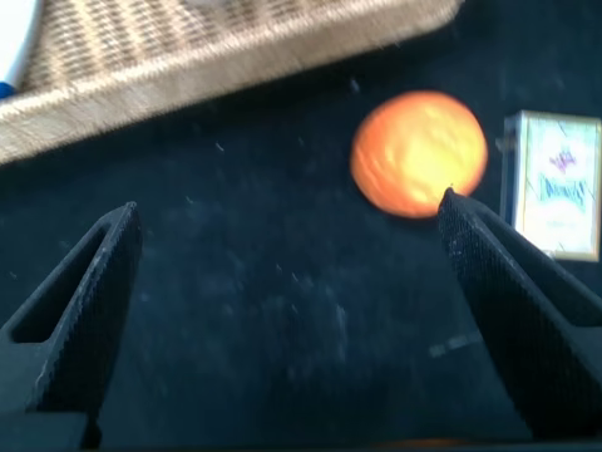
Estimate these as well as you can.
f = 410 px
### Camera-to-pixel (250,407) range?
0.272 meters

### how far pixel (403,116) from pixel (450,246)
0.138 meters

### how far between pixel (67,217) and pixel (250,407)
0.177 meters

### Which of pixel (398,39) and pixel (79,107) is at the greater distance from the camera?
pixel (398,39)

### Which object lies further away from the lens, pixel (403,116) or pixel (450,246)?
pixel (403,116)

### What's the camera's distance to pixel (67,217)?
0.253 meters

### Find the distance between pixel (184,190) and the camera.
0.269 meters

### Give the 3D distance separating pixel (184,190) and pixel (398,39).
0.187 meters

